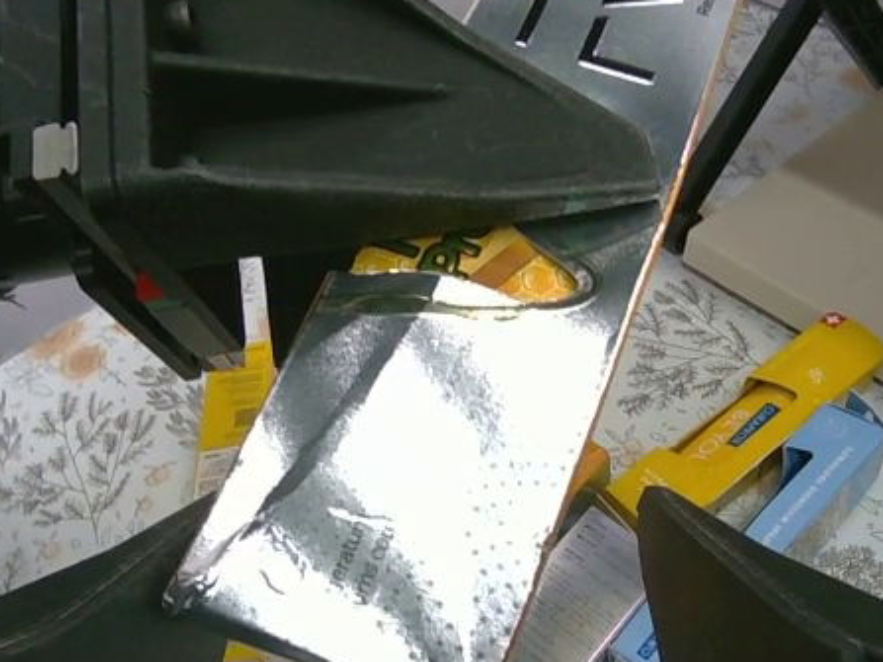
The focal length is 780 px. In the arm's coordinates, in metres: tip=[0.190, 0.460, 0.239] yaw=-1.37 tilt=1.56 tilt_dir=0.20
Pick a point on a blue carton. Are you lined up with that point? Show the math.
Blue carton: at (834, 457)
Spot straight below the gripper: (439, 507)
Offset right in the image ≈ 0.146 m
Offset up in the image ≈ 0.118 m
Image right, in the arm's axes = (cos(yaw), sin(yaw)) = (cos(-1.37), sin(-1.37)) = (0.199, -0.980)
Image up, in the arm's axes = (-sin(yaw), cos(yaw)) = (0.980, 0.199)
Move = offset right * image right + offset up * image up = 0.146 * (0.199, -0.980) + 0.118 * (0.980, 0.199) = (0.145, -0.120) m
Goal = tip + move = (0.190, 0.460) + (0.145, -0.120) = (0.335, 0.340) m
Distance to move = sqrt(0.145^2 + (-0.120)^2) = 0.188 m
Lined up (within 0.02 m)? 0.188 >= 0.02, so no
